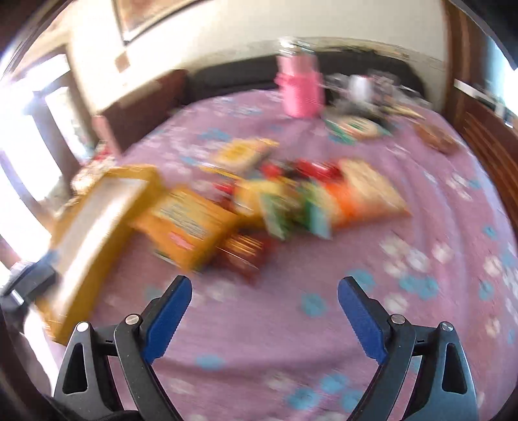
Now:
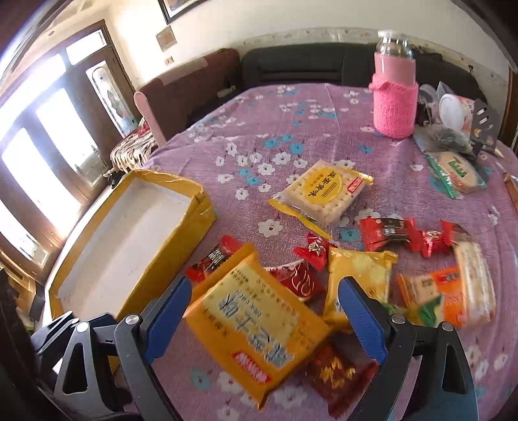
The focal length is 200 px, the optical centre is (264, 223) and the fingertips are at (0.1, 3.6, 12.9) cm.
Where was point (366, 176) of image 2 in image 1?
[273, 142]
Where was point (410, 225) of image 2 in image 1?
[302, 162]
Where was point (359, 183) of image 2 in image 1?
[266, 146]
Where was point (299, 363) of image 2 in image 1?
[214, 236]
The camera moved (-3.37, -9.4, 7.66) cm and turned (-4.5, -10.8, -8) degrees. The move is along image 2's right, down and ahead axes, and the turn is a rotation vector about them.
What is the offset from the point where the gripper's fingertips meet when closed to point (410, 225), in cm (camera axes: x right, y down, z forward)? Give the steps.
Same point in image 1: (302, 162)
Lens distortion: significant, but it mostly cancels in the depth
Corrected for the turn = (302, 162) rotated by (4.5, 10.8, 8) degrees = (355, 149)
Parallax in y = 149 − 225 = -76 px
Pixels from centre = 149 − 223 = -74 px
Depth = (focal length × move down − pixels from centre × move ahead) / parallax = (200 × (-9.4) − (-74) × 7.66) / (-76) = (-1880 − (-566.84)) / (-76) = -1313.16 / (-76) = 17.3 cm
Right of the camera ≈ 15.7 cm
Down from the camera ≈ 0.3 cm
Offset = (right, down, depth) − fingertips = (15.7, 0.3, 17.3) − (0.1, 3.6, 12.9) = (15.6, -3.3, 4.4) cm
Between the fingers? no
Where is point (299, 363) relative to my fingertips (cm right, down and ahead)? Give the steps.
Same point in image 1: (214, 236)
Lens distortion: too large to triangulate
Estimated depth ≈ 10.1 cm
Right of the camera ≈ 2.2 cm
Down from the camera ≈ 8.8 cm
Offset = (right, down, depth) − fingertips = (2.2, 8.8, 10.1) − (0.1, 3.6, 12.9) = (2.1, 5.2, -2.8) cm
Between the fingers? no
